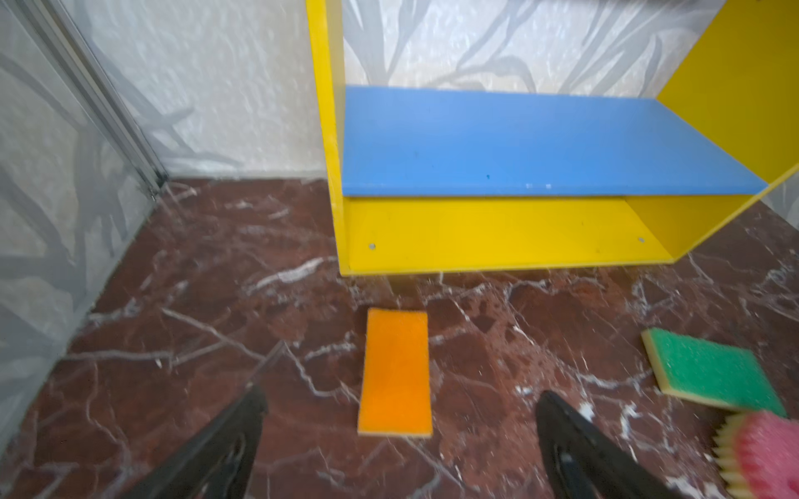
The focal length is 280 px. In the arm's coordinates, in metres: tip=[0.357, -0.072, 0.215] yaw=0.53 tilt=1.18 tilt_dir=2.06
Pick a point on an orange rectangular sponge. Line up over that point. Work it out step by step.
Orange rectangular sponge: pixel (395, 394)
Spot straight below the gripper: (374, 468)
Offset right in the picture ≈ 0.017 m
Offset up in the picture ≈ 0.054 m
Picture right, in the arm's axes = (cos(yaw), sin(yaw)) = (cos(0.53), sin(0.53)) = (0.863, 0.506)
Picture up, in the arm's axes = (-sin(yaw), cos(yaw)) = (-0.506, 0.863)
Move = offset right × picture right + offset up × picture up = 0.017 × (0.863, 0.506) + 0.054 × (-0.506, 0.863) = (-0.013, 0.055) m
New position = tip + move = (0.357, -0.072) + (-0.013, 0.055) = (0.344, -0.017) m
Length of the move = √((-0.013)² + 0.055²) = 0.057 m
Lined up already (within 0.02 m)? 0.057 ≥ 0.02, so no
